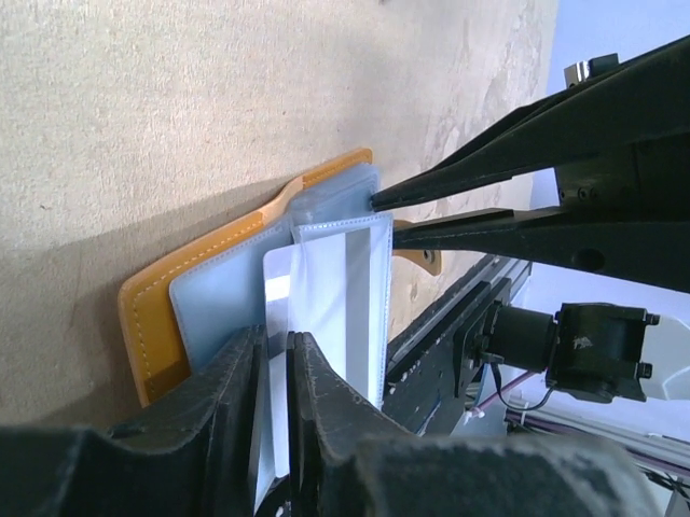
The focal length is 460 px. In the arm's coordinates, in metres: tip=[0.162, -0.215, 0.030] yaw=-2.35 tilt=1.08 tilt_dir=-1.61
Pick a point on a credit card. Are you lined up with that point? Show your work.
Credit card: pixel (276, 285)
Spot straight below the gripper: (219, 323)
Offset right in the picture ≈ 0.004 m
Offset up in the picture ≈ 0.016 m
Picture right, in the arm's axes = (cos(yaw), sin(yaw)) = (cos(-2.35), sin(-2.35)) = (-0.703, -0.711)
Picture up, in the arm's axes = (-sin(yaw), cos(yaw)) = (0.711, -0.703)
Move = offset right × picture right + offset up × picture up = 0.004 × (-0.703, -0.711) + 0.016 × (0.711, -0.703) = (0.009, -0.014) m
Target = tip + move = (0.162, -0.215) + (0.009, -0.014) = (0.171, -0.229) m
Length of the move = √(0.009² + (-0.014)²) = 0.017 m
Lined up (within 0.02 m)? 0.017 < 0.02, so yes
